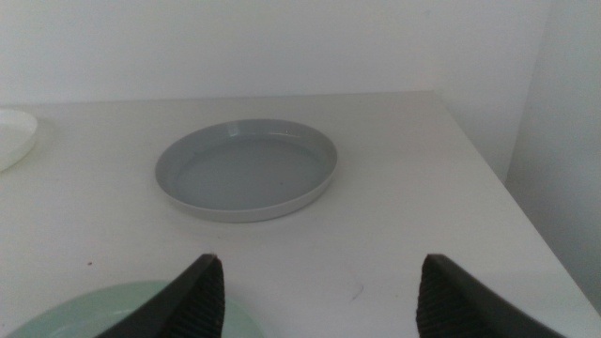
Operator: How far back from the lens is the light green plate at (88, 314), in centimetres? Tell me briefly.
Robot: The camera is 29.4 centimeters from the light green plate at (88, 314).
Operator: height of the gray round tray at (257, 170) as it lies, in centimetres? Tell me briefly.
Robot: I'd say 1.6 centimeters.
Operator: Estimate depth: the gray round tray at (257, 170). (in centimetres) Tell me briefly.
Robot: Estimated at 45.0 centimeters.
